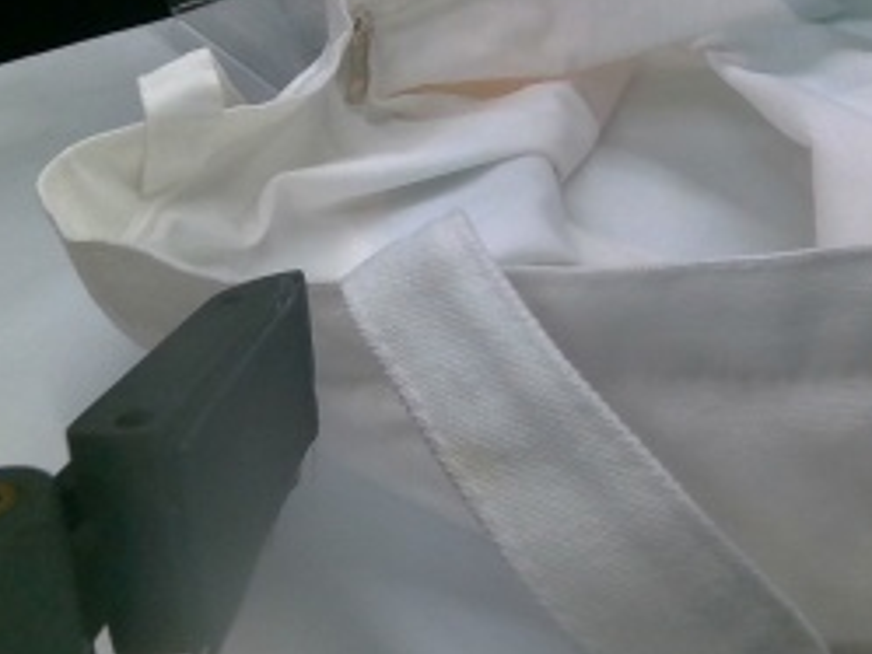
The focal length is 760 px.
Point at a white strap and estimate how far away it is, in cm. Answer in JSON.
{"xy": [674, 613], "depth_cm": 9.5}
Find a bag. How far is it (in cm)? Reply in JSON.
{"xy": [688, 99], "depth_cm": 35.9}
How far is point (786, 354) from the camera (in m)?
0.13
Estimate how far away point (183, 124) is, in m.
0.24
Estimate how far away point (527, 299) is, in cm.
13.0
